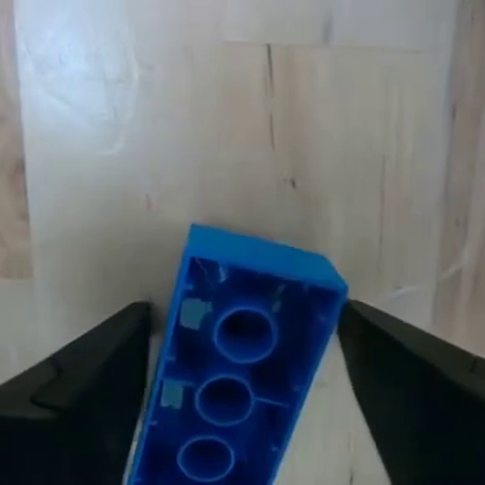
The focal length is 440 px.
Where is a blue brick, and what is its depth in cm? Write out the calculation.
Pixel: (241, 364)
Endpoints: (160, 353), (308, 391)
Size in the image = √((308 − 160)² + (391 − 353)²) = 153 px
Real size ≈ 3.0 cm
Distance = focal length × real size ÷ size in the image = 440 × 3.0 ÷ 153 = 8.6 cm
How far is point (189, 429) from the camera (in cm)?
9.0
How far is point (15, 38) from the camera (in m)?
0.09
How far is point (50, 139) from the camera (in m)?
0.09
